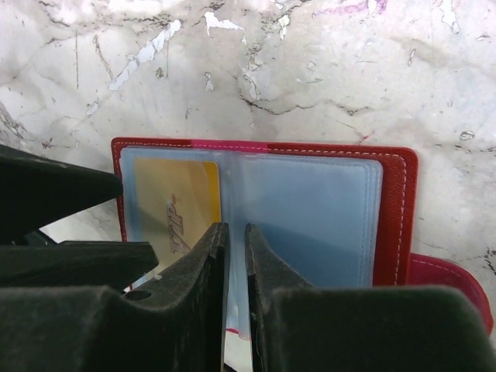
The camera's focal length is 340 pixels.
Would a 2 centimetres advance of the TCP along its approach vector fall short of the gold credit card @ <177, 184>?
yes
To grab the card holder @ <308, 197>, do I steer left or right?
right
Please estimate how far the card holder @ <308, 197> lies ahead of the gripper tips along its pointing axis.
0.6 centimetres
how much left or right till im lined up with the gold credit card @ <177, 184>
left 3.1 centimetres
